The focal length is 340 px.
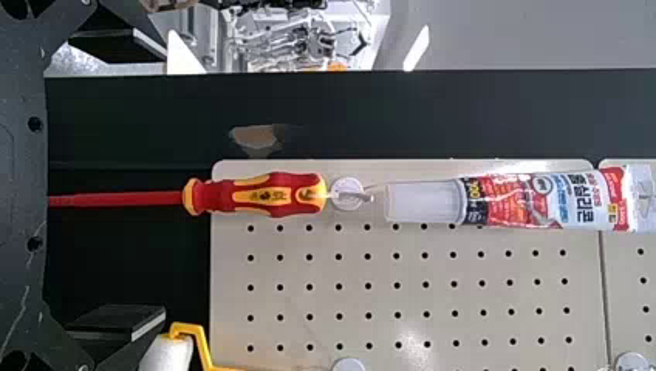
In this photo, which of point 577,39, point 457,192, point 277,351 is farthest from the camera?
point 577,39

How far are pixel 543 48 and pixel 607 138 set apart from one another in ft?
8.042

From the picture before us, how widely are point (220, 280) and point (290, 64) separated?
89.52 inches

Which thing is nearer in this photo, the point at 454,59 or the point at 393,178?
the point at 393,178

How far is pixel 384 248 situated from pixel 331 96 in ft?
0.534

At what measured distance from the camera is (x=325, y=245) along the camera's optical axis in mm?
316

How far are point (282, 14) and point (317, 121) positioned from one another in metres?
2.262

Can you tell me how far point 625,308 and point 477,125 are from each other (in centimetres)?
22.5

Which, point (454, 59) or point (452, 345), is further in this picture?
point (454, 59)

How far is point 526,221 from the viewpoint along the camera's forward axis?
0.769ft

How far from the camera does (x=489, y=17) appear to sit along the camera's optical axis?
92.83 inches

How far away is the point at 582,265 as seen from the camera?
323 mm

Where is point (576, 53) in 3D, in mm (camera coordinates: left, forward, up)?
(-1698, 2270, 900)

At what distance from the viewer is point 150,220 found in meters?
0.323

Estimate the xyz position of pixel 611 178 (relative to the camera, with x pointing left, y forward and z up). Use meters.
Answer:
(-0.205, 0.240, 0.004)

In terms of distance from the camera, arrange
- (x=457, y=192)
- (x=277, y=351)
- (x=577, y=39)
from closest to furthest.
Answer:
(x=457, y=192), (x=277, y=351), (x=577, y=39)

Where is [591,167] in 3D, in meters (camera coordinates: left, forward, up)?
(-0.271, 0.341, 0.017)

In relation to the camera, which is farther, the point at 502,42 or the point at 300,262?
the point at 502,42

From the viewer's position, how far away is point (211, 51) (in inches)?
77.14

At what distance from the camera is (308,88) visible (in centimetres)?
34.8

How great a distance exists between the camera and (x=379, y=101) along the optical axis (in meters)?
0.350

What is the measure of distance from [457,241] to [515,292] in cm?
7.4

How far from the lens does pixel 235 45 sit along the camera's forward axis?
2.258m
